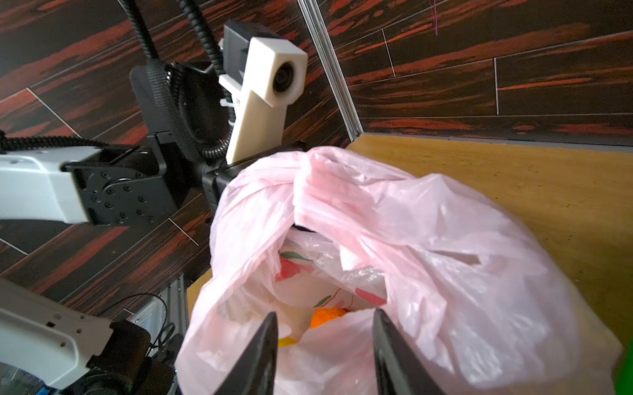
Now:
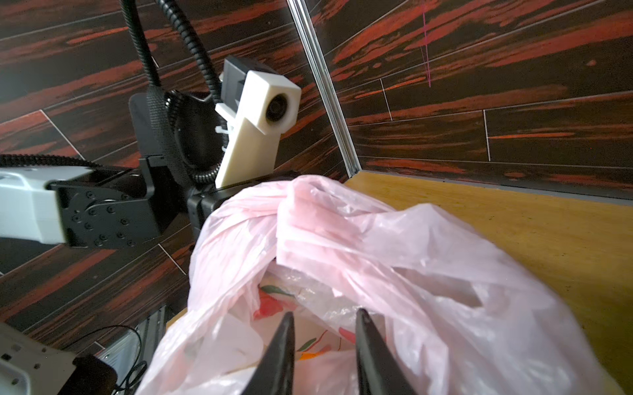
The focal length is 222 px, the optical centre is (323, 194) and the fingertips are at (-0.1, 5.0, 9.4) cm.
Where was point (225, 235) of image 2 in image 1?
[244, 203]
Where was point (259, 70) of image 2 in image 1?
[262, 36]
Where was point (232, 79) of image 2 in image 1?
[235, 48]
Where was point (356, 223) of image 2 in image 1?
[371, 191]
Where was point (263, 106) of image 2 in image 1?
[270, 77]
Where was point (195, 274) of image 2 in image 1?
[217, 243]
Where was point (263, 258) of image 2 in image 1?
[283, 224]
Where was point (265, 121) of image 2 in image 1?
[272, 92]
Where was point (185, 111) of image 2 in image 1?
[187, 84]
